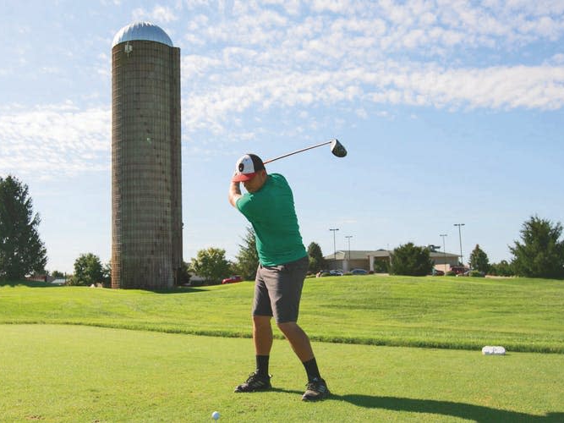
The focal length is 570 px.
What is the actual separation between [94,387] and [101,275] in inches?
2594

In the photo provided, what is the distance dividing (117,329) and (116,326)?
3.53 ft

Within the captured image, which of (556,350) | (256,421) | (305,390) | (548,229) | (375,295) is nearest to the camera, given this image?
(256,421)

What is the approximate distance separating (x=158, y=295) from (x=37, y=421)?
27.7m

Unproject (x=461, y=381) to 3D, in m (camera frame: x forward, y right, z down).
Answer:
(5.44, 1.67, 1.59)

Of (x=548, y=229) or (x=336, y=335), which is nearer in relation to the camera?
(x=336, y=335)

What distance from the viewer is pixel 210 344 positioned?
9039 millimetres

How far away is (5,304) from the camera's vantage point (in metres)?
21.8

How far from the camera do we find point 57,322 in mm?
14987

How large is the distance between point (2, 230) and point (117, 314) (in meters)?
54.4

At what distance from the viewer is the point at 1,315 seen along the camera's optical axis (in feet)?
62.0

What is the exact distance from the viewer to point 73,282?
232 feet

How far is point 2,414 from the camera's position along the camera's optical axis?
392cm

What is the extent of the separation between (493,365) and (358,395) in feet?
8.42

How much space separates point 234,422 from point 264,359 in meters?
1.69

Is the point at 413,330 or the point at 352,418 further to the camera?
the point at 413,330

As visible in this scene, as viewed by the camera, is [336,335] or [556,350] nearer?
[556,350]

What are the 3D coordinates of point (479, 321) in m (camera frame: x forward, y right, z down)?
(19.07, 6.43, 3.58)

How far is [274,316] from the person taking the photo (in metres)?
5.50

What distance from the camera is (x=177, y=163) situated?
58.2m

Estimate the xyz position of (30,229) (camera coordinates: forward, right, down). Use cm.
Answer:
(6998, -3198, 232)

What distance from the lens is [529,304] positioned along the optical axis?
75.2 ft

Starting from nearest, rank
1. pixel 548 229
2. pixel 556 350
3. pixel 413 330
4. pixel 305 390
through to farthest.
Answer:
pixel 305 390 → pixel 556 350 → pixel 413 330 → pixel 548 229
